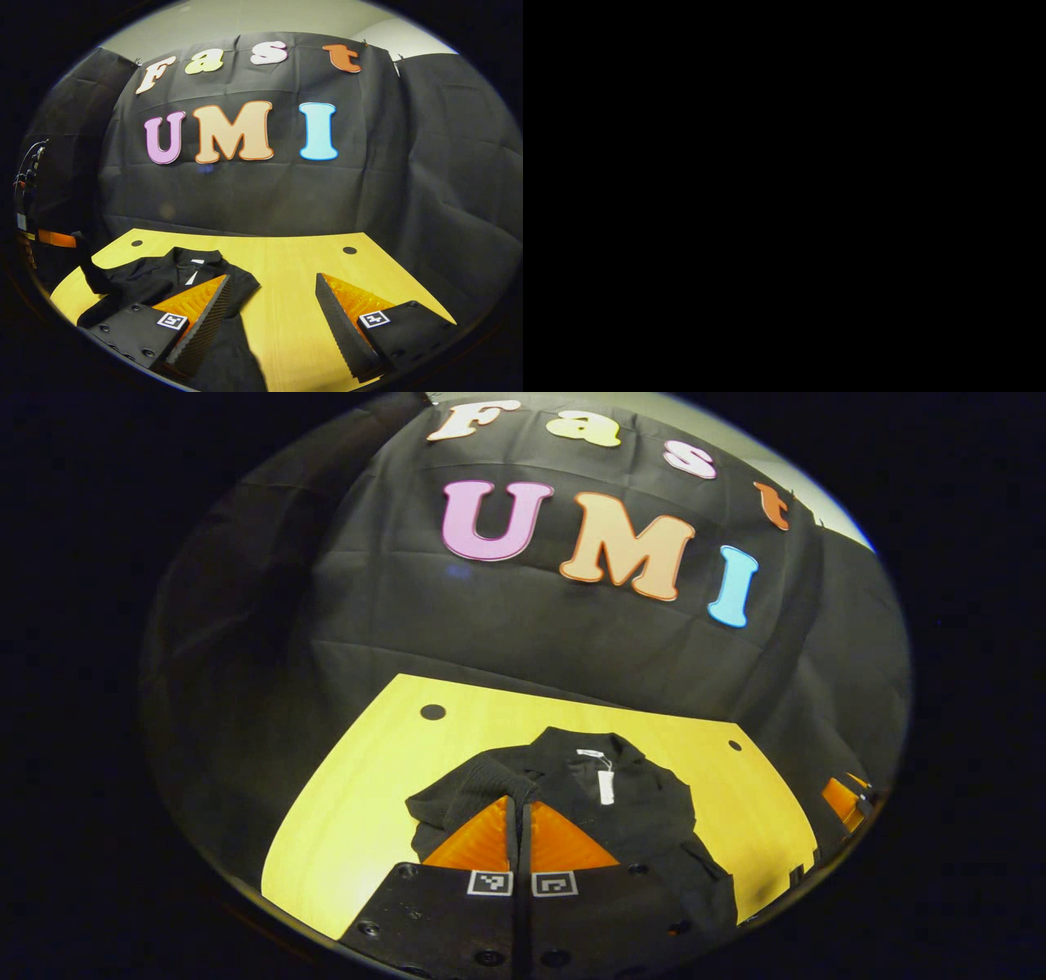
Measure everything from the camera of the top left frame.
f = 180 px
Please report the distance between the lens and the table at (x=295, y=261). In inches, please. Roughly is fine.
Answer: 20 inches or so.
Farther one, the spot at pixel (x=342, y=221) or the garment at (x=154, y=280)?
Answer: I'd go with the spot at pixel (x=342, y=221).
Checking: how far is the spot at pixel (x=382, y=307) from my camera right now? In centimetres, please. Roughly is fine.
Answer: It's about 7 centimetres away.
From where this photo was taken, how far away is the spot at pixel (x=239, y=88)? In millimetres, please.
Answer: Roughly 712 millimetres from the viewpoint.
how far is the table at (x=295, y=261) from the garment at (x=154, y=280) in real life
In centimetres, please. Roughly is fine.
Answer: About 43 centimetres.
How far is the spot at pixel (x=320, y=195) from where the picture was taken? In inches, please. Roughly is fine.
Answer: It's about 30 inches away.
